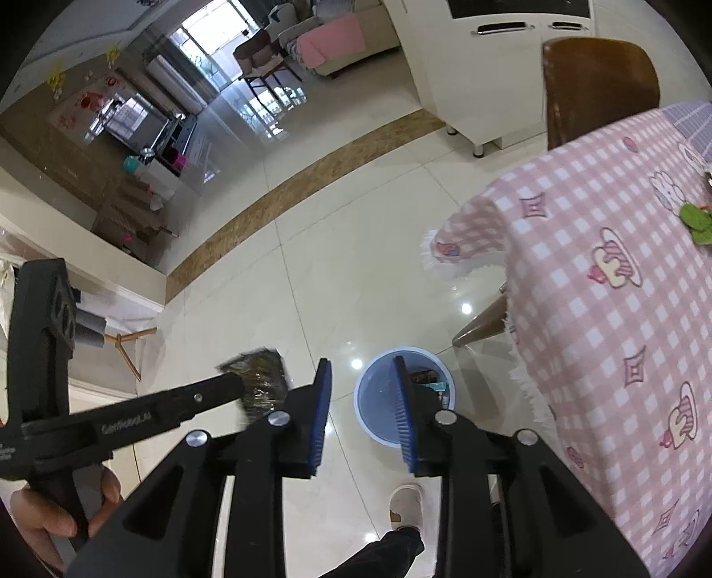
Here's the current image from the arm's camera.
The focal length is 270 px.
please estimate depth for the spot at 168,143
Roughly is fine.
248 cm
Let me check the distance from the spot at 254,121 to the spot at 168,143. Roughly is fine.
143 cm
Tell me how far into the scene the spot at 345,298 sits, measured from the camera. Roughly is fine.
106 cm
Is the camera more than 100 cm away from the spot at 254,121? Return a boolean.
true
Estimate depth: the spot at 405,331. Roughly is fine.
93 cm
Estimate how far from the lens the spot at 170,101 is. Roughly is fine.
318 cm
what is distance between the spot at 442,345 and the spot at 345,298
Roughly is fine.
41 cm
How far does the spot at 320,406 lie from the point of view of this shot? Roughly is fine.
9 cm
